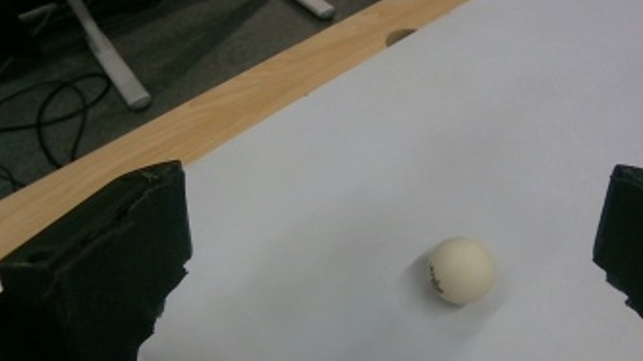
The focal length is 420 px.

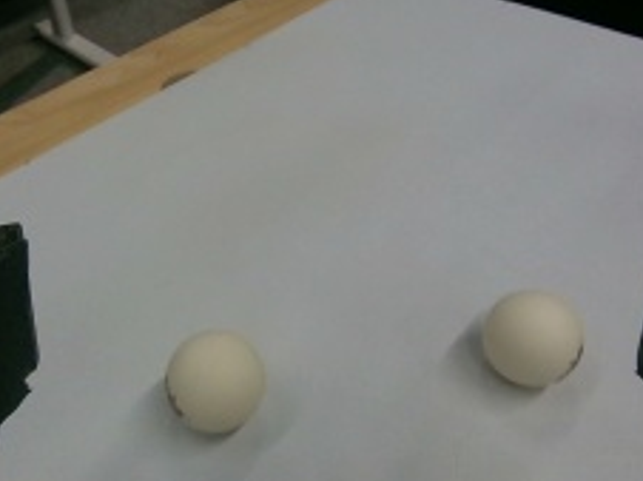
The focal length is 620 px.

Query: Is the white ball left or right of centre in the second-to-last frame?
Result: Right.
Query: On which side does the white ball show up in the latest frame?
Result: Left.
